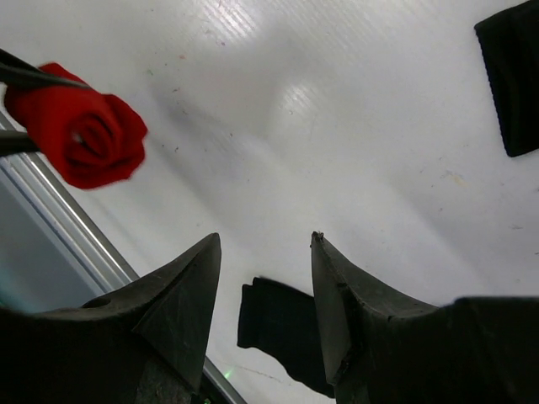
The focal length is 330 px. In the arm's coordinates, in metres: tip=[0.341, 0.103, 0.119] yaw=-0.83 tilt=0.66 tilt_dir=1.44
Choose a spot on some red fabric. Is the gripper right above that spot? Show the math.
Red fabric: at (87, 130)
Going straight down, the gripper lands at: (337, 176)
Gap right in the image ≈ -0.097 m
Gap up in the image ≈ 0.043 m
Image right, in the arm's axes = (cos(yaw), sin(yaw)) = (cos(-0.83), sin(-0.83)) = (0.675, -0.738)
Image up, in the arm's axes = (-sin(yaw), cos(yaw)) = (0.738, 0.675)
Move = gap right · image right + gap up · image up = -0.097 · (0.675, -0.738) + 0.043 · (0.738, 0.675) = (-0.034, 0.101) m
Target = tip + move = (0.341, 0.103) + (-0.034, 0.101) = (0.307, 0.204) m
Distance to move = √((-0.034)² + 0.101²) = 0.107 m
Lined up (within 0.02 m)? 0.107 ≥ 0.02, so no
